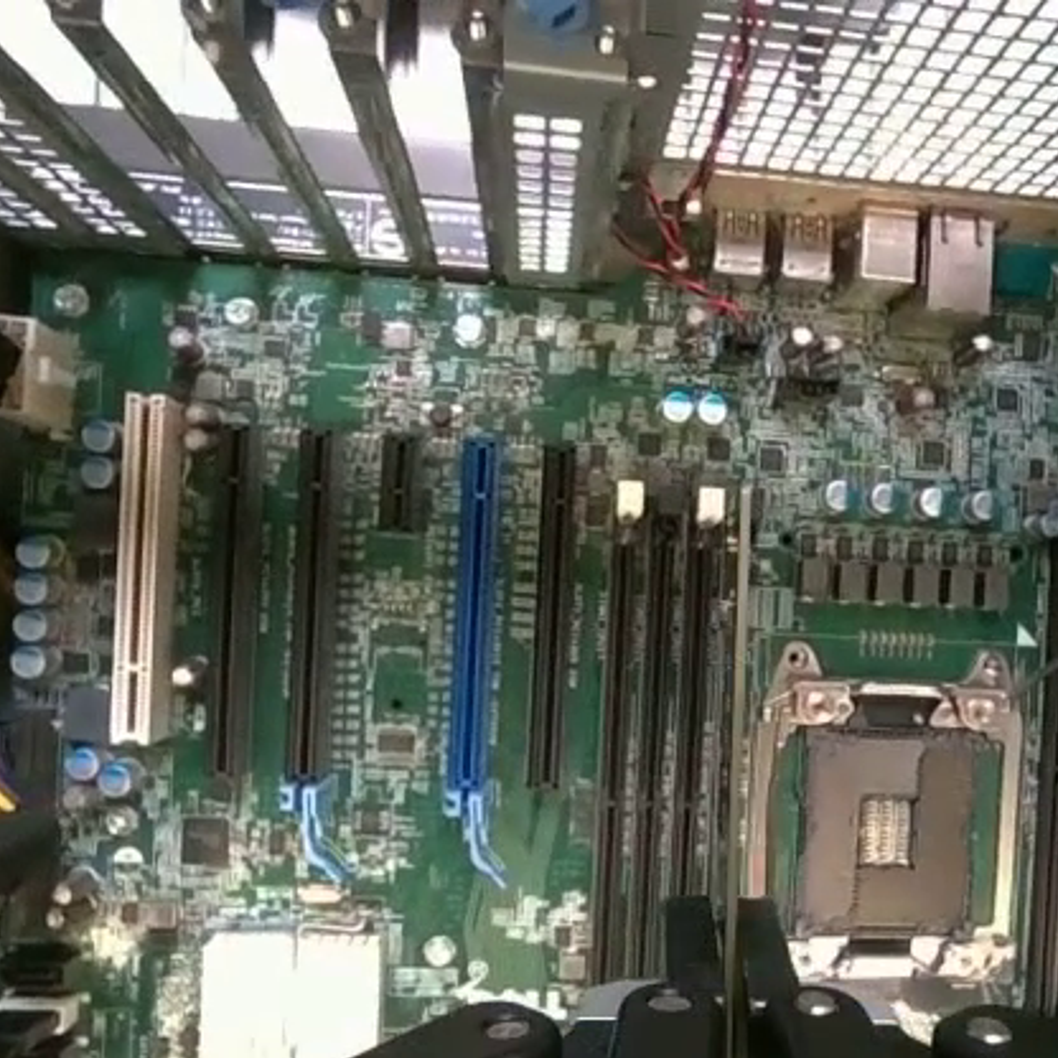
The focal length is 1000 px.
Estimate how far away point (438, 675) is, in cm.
26.6
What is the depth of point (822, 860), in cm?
27.6
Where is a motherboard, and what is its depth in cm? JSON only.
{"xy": [415, 764], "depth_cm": 26.6}
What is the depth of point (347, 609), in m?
0.263
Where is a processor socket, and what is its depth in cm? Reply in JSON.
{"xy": [891, 815], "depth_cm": 27.9}
